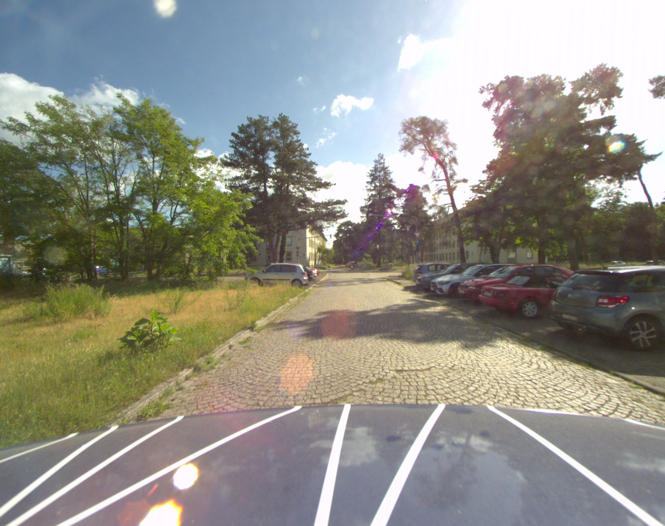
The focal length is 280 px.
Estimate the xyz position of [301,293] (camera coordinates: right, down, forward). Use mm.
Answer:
(-1587, 1588, 14605)

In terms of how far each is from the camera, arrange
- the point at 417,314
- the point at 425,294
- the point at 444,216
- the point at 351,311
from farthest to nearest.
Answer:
1. the point at 444,216
2. the point at 425,294
3. the point at 351,311
4. the point at 417,314

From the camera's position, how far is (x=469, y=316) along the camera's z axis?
27.8 feet

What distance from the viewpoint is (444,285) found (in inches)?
469

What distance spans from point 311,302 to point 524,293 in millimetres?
7787

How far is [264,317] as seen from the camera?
27.6 feet

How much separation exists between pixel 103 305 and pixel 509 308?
10907 millimetres

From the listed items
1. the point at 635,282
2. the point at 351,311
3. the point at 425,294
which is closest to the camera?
the point at 635,282

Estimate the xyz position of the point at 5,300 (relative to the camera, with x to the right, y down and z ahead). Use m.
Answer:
(-11.99, 1.40, 10.98)

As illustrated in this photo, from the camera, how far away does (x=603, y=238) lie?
7303 cm

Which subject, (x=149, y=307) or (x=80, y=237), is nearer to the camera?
(x=149, y=307)

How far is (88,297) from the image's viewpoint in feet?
28.2

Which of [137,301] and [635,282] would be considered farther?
[137,301]

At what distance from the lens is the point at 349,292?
14871 millimetres

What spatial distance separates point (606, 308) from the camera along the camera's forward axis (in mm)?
4726

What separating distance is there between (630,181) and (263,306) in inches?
764

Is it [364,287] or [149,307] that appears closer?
[149,307]

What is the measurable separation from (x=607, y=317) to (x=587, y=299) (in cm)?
40

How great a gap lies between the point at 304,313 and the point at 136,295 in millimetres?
7920

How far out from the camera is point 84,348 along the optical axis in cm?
543

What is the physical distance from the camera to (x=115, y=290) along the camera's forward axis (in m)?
13.0

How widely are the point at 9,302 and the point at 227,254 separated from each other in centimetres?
988

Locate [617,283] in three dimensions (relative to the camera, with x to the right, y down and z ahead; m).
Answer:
(5.33, 0.39, 4.90)
